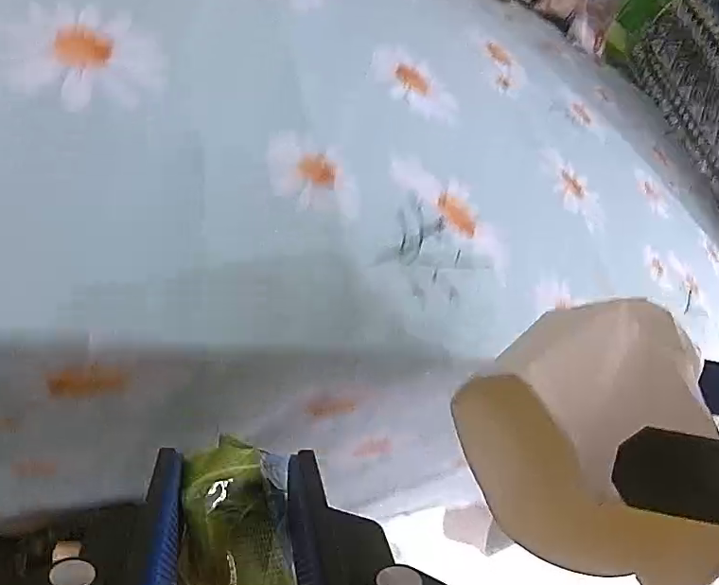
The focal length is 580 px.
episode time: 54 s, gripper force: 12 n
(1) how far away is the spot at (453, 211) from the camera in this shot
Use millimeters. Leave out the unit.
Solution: 265
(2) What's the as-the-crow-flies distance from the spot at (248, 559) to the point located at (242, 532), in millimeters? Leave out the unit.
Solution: 6
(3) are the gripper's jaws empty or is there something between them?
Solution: there's a shiny green item between the jaws.
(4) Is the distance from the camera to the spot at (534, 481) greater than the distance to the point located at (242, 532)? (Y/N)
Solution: Y
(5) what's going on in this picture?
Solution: a gripper with blue-lined jaws has a shiny green item between them, near a light blue daisy-print cloth with a cream-coloured object off to the right.
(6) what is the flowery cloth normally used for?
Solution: a cloth like that is normally used to cover and protect a surface such as a table.
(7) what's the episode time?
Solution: 54 s
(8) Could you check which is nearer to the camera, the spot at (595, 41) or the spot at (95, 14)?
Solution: spot at (95, 14)
